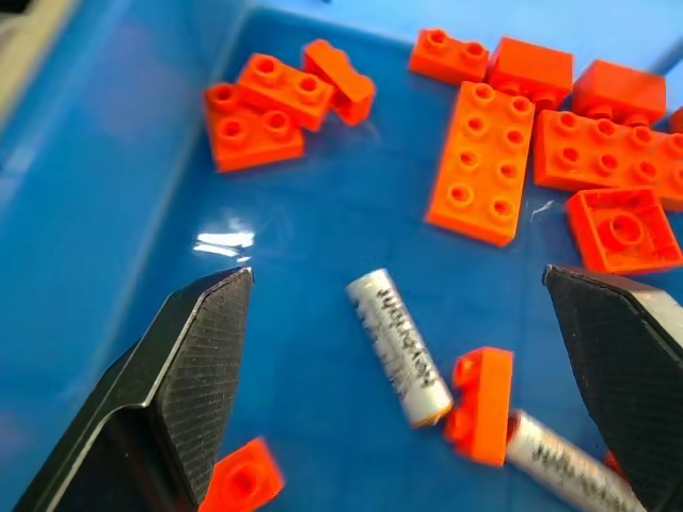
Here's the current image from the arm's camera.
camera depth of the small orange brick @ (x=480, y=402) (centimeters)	12
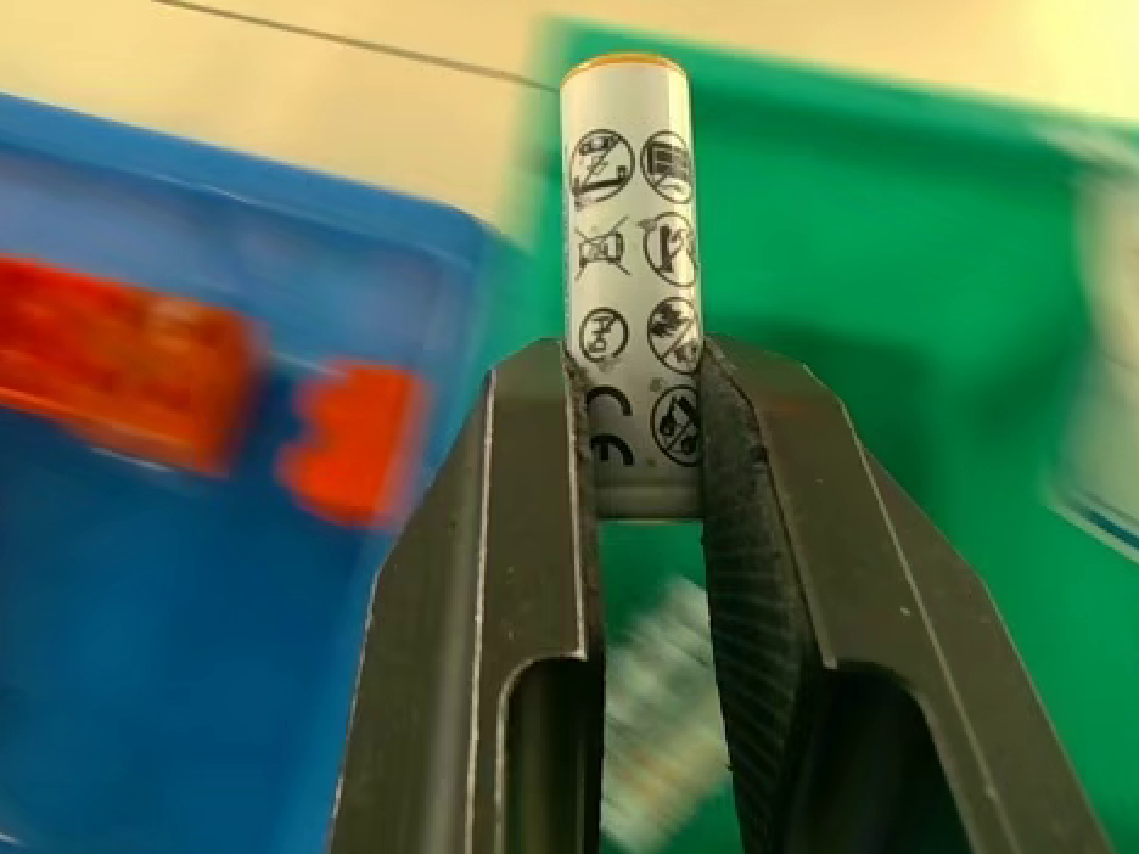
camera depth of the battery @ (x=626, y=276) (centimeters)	9
